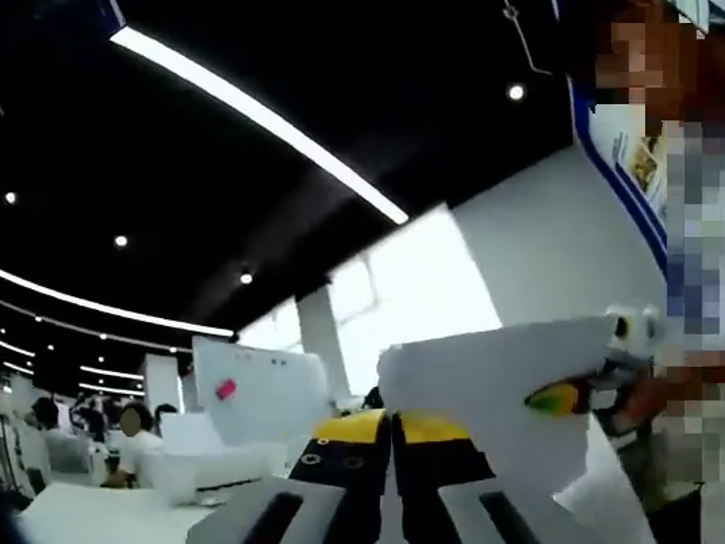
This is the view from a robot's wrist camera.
Q1. Given the point at (387,237) and the point at (530,173), return the one farther from the camera. Format: JSON
A1. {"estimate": "point at (387,237)"}

Q2. i need the depth for the point at (506,306)
Answer in m. Format: JSON
A2. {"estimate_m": 2.27}

Q3. How much depth separates the point at (317,363) from the point at (433,214) (m)? Format: JSON
A3. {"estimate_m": 1.33}

Q4. Compute the depth of the point at (429,229) in camera coordinates. Answer in m. Format: JSON
A4. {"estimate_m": 3.02}

